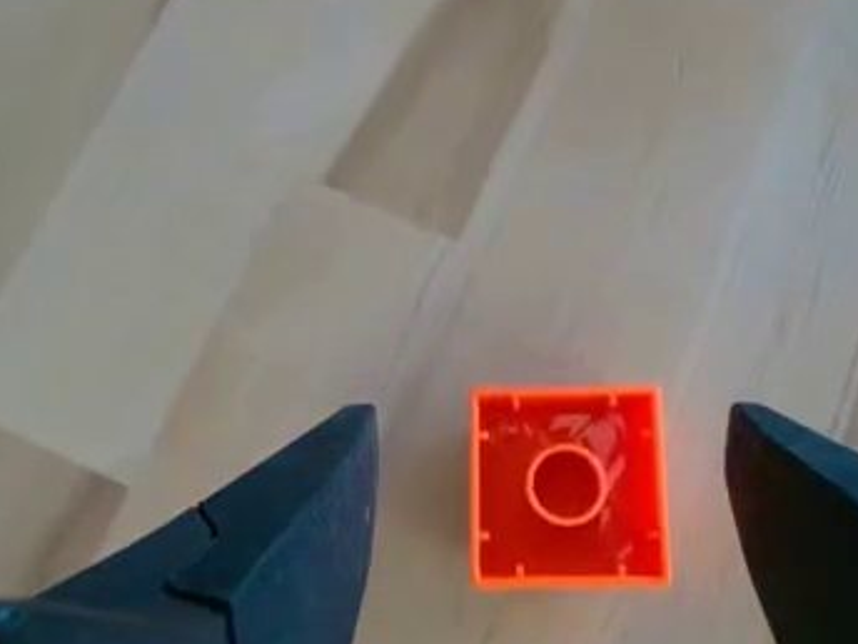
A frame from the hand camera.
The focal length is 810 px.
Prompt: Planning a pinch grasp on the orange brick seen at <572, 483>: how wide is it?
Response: 3.1 cm

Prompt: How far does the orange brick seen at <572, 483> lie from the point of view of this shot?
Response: 13.2 cm

